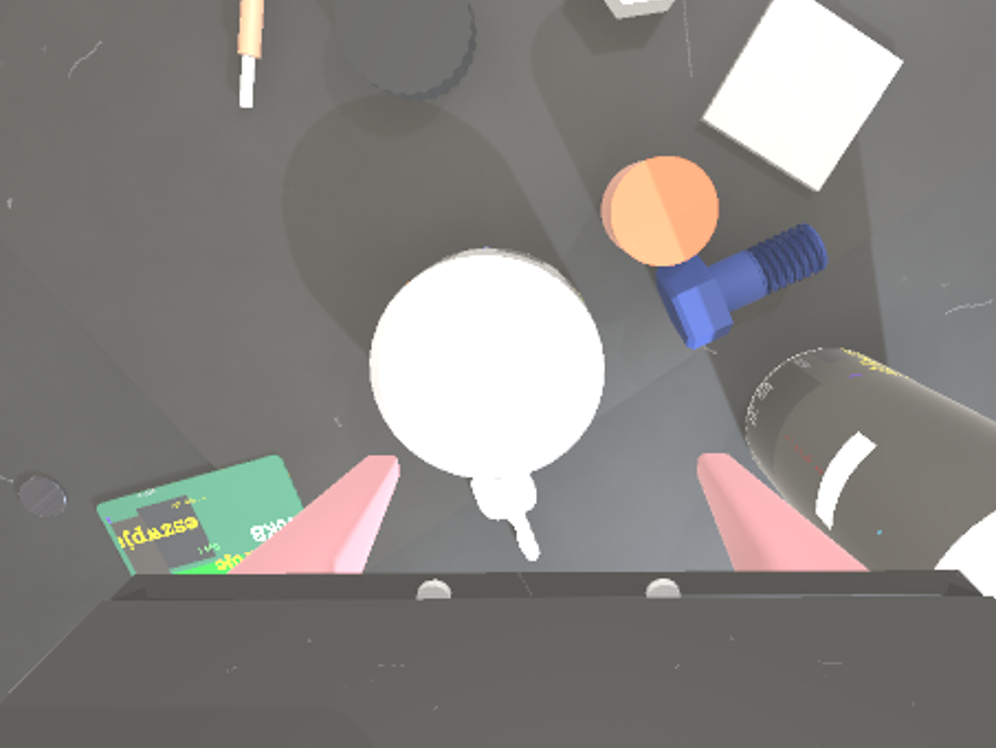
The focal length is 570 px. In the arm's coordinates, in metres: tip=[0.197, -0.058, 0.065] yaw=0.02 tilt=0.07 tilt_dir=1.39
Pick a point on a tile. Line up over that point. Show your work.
Tile: pixel (801, 86)
Spot straight below the gripper: (545, 379)
Gap right in the picture ≈ 0.096 m
Gap up in the picture ≈ 0.103 m
Picture right, in the arm's axes = (cos(yaw), sin(yaw)) = (cos(0.02), sin(0.02)) = (1.000, 0.020)
Picture up, in the arm's axes = (-sin(yaw), cos(yaw)) = (-0.020, 1.000)
Move = gap right · picture right + gap up · picture up = 0.096 · (1.000, 0.020) + 0.103 · (-0.020, 1.000) = (0.094, 0.105) m
New position = tip + move = (0.197, -0.058) + (0.094, 0.105) = (0.291, 0.047) m
Length of the move = √(0.094² + 0.105²) = 0.141 m
Lined up already (within 0.02 m)? 0.141 ≥ 0.02, so no
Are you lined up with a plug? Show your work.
Plug: pixel (251, 12)
Spot straight below the gripper: (545, 379)
Gap right in the picture ≈ -0.102 m
Gap up in the picture ≈ 0.127 m
Picture right, in the arm's axes = (cos(yaw), sin(yaw)) = (cos(0.02), sin(0.02)) = (1.000, 0.020)
Picture up, in the arm's axes = (-sin(yaw), cos(yaw)) = (-0.020, 1.000)
Move = gap right · picture right + gap up · picture up = -0.102 · (1.000, 0.020) + 0.127 · (-0.020, 1.000) = (-0.105, 0.125) m
New position = tip + move = (0.197, -0.058) + (-0.105, 0.125) = (0.092, 0.067) m
Length of the move = √((-0.105)² + 0.125²) = 0.163 m
Lined up (within 0.02 m)? 0.163 ≥ 0.02, so no
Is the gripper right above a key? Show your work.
Key: pixel (511, 504)
Spot straight below the gripper: (545, 379)
Gap right in the picture ≈ -0.015 m
Gap up in the picture ≈ -0.069 m
Picture right, in the arm's axes = (cos(yaw), sin(yaw)) = (cos(0.02), sin(0.02)) = (1.000, 0.020)
Picture up, in the arm's axes = (-sin(yaw), cos(yaw)) = (-0.020, 1.000)
Move = gap right · picture right + gap up · picture up = -0.015 · (1.000, 0.020) + (-0.069) · (-0.020, 1.000) = (-0.014, -0.069) m
New position = tip + move = (0.197, -0.058) + (-0.014, -0.069) = (0.183, -0.127) m
Length of the move = √((-0.014)² + (-0.069)²) = 0.070 m
Lined up (within 0.02 m)? 0.070 ≥ 0.02, so no
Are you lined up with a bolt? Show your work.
Bolt: pixel (735, 282)
Spot straight below the gripper: (545, 379)
Gap right in the picture ≈ 0.070 m
Gap up in the picture ≈ 0.034 m
Picture right, in the arm's axes = (cos(yaw), sin(yaw)) = (cos(0.02), sin(0.02)) = (1.000, 0.020)
Picture up, in the arm's axes = (-sin(yaw), cos(yaw)) = (-0.020, 1.000)
Move = gap right · picture right + gap up · picture up = 0.070 · (1.000, 0.020) + 0.034 · (-0.020, 1.000) = (0.069, 0.035) m
New position = tip + move = (0.197, -0.058) + (0.069, 0.035) = (0.266, -0.023) m
Length of the move = √(0.069² + 0.035²) = 0.077 m
Lined up (within 0.02 m)? 0.077 ≥ 0.02, so no
